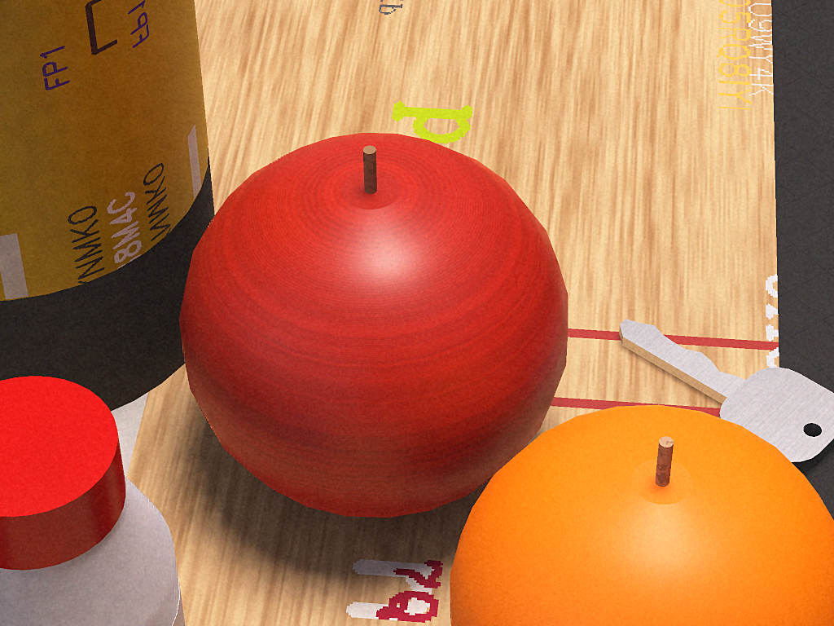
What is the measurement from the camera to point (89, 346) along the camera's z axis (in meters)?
0.474

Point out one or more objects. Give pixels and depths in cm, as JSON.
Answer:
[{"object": "key", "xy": [752, 400], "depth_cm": 48.6}]

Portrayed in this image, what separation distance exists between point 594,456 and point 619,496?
1.1cm

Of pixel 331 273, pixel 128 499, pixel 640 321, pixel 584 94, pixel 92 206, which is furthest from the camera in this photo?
pixel 584 94

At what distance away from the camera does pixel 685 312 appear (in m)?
0.511

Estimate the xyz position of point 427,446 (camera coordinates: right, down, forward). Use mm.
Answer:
(2, 26, 426)

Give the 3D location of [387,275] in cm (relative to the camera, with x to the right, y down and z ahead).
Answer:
(-0.6, -0.7, 42.0)

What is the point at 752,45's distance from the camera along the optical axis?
22.91 inches

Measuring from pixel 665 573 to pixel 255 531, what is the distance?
11.9 cm

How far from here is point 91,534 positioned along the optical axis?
351 millimetres

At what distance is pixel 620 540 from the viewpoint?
377 mm

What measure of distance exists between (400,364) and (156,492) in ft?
0.267

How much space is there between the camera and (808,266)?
522 millimetres

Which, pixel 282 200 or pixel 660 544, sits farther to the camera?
pixel 282 200

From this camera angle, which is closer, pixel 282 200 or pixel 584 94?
pixel 282 200

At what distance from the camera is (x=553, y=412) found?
0.489m

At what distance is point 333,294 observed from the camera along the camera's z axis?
41.9 centimetres

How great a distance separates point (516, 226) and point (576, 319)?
0.076m
